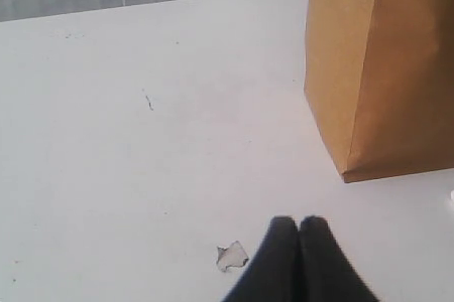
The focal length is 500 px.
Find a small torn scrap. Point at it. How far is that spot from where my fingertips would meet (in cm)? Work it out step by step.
Where the fingertips would meet: pixel (297, 252), depth ≈ 12.0 cm
Small torn scrap: pixel (230, 254), depth ≈ 33.3 cm
Forward = object depth − fingertip depth = 33.3 − 12.0 = 21.3 cm
Right of the fingertips ≈ -4.2 cm
Down from the fingertips ≈ 5.8 cm
Distance = √(forward² + right² + down²) = √(21.3² + (-4.2)² + 5.8²) = 22.5 cm
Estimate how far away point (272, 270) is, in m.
0.09
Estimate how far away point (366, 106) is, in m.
0.35
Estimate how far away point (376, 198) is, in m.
0.38
